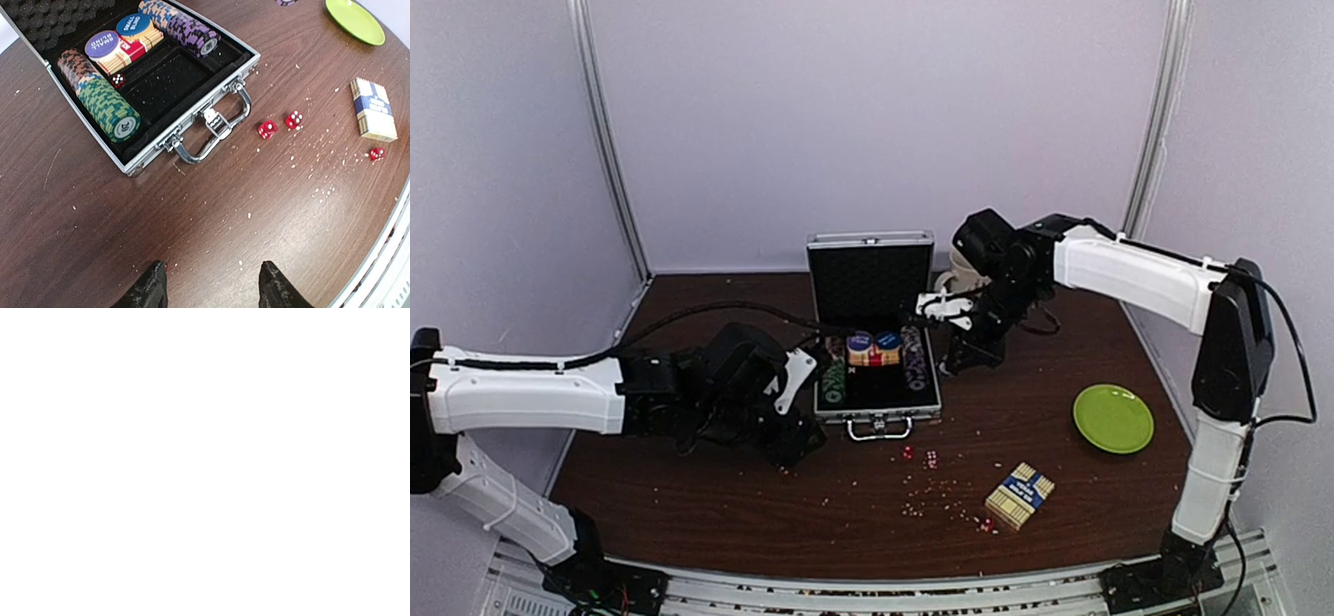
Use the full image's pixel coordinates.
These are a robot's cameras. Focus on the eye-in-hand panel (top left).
Prompt: left or right for the card box at x=373, y=109
Response: right

Prompt: Is the loose dice at x=267, y=128 to the gripper's left or to its right?
Response: right

Prompt: What is the two-direction offset between the gripper axis and the card deck at x=129, y=52 in centimeters?
Response: 10.6 cm left; 11.3 cm up

Prompt: In which direction and by how much should the end effector translate sideways to align with the open case at x=148, y=154 in centimeters?
Response: 6.3 cm left

Prompt: Would the hand remain short of the open case at x=148, y=154 following a 6 cm forward move along its axis? (Y/N)
Response: Y

